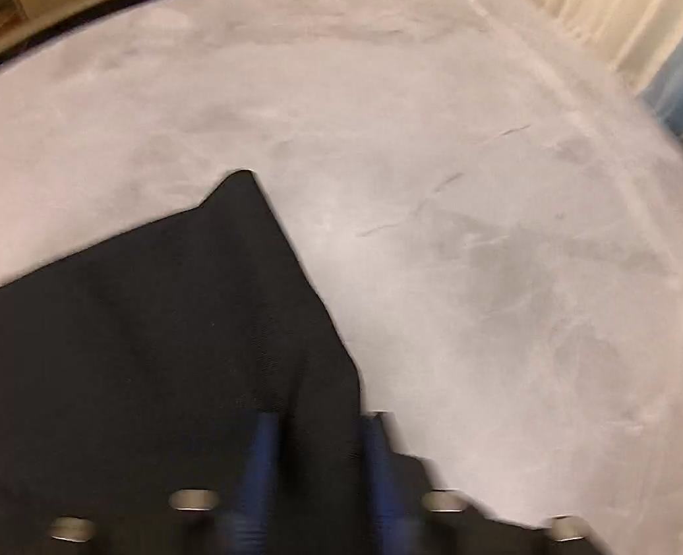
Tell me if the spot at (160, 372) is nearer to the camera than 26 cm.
yes

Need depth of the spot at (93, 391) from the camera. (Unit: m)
0.124 m

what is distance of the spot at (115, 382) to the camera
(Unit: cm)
12.6 cm

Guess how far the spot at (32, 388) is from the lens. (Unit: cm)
12.3 cm

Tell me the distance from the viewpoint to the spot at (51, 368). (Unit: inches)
5.0 in

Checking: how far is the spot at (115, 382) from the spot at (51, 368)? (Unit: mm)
33 mm

